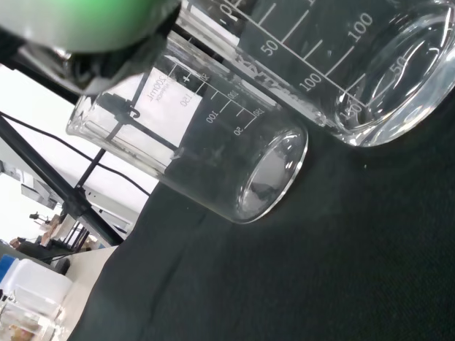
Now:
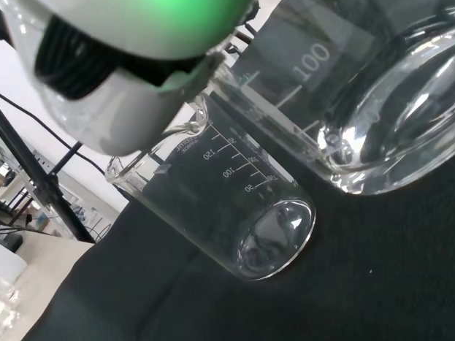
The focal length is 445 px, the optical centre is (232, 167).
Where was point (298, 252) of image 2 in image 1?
[291, 181]
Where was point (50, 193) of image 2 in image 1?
[77, 205]
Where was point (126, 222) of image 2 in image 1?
[146, 214]
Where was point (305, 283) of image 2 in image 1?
[300, 205]
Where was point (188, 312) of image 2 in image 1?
[196, 274]
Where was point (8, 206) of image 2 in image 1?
[67, 243]
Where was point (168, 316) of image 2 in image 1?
[178, 284]
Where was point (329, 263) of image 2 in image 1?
[322, 177]
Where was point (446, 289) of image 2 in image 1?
[446, 153]
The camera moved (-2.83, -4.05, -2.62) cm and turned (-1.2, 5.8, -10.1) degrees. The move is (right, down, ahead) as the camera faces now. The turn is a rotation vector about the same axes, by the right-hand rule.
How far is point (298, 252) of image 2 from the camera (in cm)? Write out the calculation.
Match in image 1: (291, 181)
Lens distortion: small
With the camera's turn undone = (291, 181) rotated by (1.2, -5.8, 10.1) degrees = (243, 178)
Parallax in y = 178 − 252 = -74 px
Pixels from centre = 178 − 167 = 11 px
Depth = (focal length × move down − pixels from centre × move ahead) / parallax = (445 × (-4.05) − 11 × (-2.62)) / (-74) = (-1802.25 − (-28.82)) / (-74) = -1773.43 / (-74) = 24.0 cm
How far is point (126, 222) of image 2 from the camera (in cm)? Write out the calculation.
Match in image 1: (146, 214)
Lens distortion: small
With the camera's turn undone = (146, 214) rotated by (1.2, -5.8, 10.1) degrees = (92, 186)
Parallax in y = 186 − 222 = -36 px
Pixels from centre = 186 − 167 = 19 px
Depth = (focal length × move down − pixels from centre × move ahead) / parallax = (445 × (-4.05) − 19 × (-2.62)) / (-36) = (-1802.25 − (-49.78)) / (-36) = -1752.47 / (-36) = 48.7 cm
